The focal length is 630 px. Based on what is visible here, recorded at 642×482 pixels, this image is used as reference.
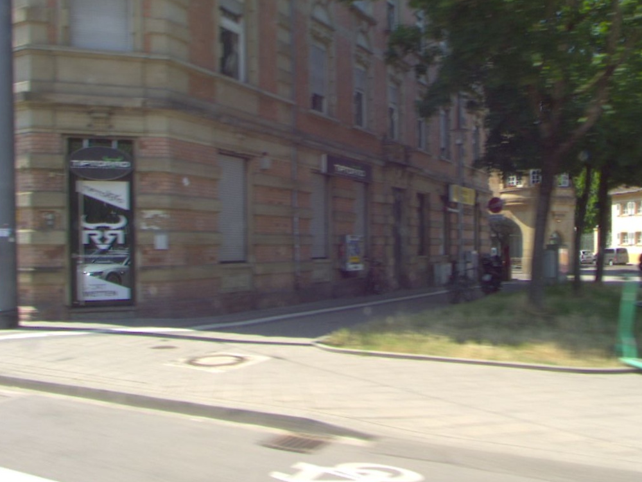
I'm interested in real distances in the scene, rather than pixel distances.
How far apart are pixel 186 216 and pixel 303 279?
16.1ft

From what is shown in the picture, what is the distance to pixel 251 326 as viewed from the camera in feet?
37.4

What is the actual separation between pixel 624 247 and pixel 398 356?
69629mm

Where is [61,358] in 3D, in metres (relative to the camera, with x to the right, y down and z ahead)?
(-3.39, 1.48, 8.41)

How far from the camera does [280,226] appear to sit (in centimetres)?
1576

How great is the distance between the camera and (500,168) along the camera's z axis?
51.8 feet

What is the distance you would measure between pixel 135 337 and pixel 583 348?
21.7 ft

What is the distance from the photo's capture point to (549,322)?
37.5 ft

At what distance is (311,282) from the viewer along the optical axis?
690 inches

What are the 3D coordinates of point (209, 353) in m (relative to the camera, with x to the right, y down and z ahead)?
(-1.55, 1.50, 8.82)

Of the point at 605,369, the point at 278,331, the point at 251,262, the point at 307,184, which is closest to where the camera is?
the point at 605,369

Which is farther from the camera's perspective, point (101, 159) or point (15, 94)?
point (101, 159)

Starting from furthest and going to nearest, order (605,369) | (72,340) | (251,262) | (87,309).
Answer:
(251,262) > (87,309) > (72,340) > (605,369)

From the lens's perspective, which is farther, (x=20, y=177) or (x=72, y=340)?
(x=20, y=177)

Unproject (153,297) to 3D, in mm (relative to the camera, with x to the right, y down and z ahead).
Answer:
(-3228, 1047, 12341)

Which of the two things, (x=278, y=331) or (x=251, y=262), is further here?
(x=251, y=262)

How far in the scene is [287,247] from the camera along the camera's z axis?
16046 millimetres

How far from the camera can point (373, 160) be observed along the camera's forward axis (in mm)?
20358

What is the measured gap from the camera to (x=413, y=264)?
23510 mm

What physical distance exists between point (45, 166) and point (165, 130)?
2.27 metres

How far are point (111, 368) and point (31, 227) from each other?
5.31 metres

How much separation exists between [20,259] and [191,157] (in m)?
3.69

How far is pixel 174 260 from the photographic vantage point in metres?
12.6
